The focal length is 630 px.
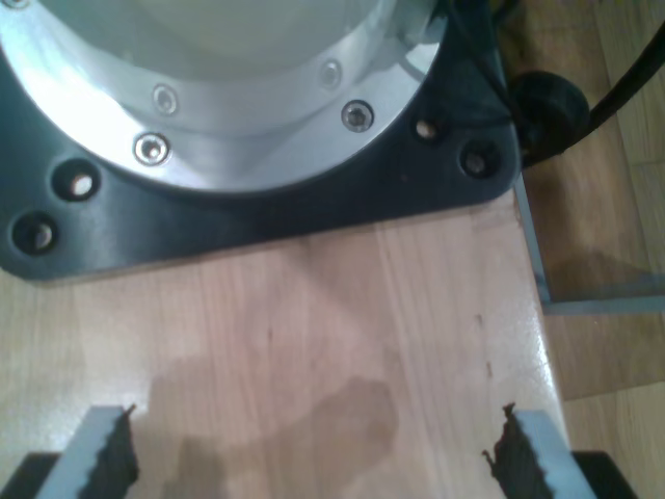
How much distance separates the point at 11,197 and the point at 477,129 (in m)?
0.12

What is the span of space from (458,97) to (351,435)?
0.10m

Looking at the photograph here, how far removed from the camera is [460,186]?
6.75 inches

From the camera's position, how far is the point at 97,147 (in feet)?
0.51

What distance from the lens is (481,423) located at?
175 mm

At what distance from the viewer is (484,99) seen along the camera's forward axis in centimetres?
17.2

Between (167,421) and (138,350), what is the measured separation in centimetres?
2.0

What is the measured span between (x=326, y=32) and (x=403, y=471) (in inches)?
4.77

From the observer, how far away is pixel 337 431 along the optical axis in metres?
0.17

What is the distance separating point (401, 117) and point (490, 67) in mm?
28

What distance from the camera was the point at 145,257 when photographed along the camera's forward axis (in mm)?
166

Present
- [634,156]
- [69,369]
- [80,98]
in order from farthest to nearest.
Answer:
[634,156], [69,369], [80,98]

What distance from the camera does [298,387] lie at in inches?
6.79

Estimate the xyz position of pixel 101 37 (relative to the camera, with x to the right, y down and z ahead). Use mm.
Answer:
(-33, -31, 91)

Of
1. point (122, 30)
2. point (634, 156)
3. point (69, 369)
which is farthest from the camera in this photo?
point (634, 156)

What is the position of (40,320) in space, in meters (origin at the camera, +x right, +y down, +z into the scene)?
(-0.078, 0.018, 0.169)

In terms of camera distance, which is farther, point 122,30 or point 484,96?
point 484,96

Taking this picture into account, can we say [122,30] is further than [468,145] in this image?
No

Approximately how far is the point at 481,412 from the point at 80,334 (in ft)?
0.36

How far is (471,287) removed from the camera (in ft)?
0.58

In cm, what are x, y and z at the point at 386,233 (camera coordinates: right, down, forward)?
(1.5, -0.6, 17.7)

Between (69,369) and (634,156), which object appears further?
(634,156)

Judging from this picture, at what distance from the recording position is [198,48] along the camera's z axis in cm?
9.2
